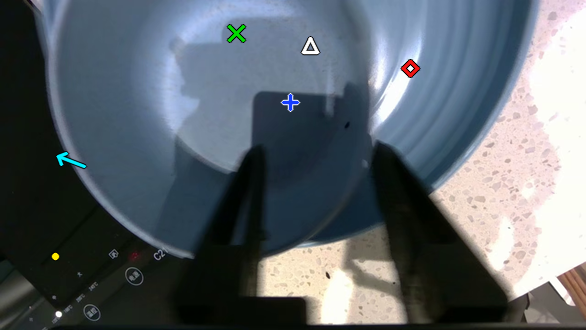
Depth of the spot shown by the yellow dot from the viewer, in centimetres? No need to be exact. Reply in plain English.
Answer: The range from the camera to the spot shown by the yellow dot is 20 centimetres.
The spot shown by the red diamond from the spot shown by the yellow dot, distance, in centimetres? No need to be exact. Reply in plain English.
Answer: The real-world distance between the spot shown by the red diamond and the spot shown by the yellow dot is approximately 25 centimetres.
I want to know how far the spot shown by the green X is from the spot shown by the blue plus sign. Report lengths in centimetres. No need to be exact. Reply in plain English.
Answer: Taking depth into account, the spot shown by the green X and the spot shown by the blue plus sign are 4 centimetres apart.
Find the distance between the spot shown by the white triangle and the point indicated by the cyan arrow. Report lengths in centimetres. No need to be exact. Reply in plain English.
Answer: As the crow flies, the spot shown by the white triangle to the point indicated by the cyan arrow is 17 centimetres.
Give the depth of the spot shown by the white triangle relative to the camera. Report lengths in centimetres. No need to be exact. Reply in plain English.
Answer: From the viewpoint of this photo, the spot shown by the white triangle is 14 centimetres away.
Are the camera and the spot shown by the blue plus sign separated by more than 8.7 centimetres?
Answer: Yes
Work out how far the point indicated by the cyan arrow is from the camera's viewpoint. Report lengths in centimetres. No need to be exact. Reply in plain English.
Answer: Measured from the camera, the point indicated by the cyan arrow is 19 centimetres away.
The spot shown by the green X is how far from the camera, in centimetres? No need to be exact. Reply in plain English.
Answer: In camera coordinates, the spot shown by the green X has a depth of 14 centimetres.
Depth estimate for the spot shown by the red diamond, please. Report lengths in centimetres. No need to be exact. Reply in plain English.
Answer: From where the picture was taken, the spot shown by the red diamond is about 14 centimetres away.
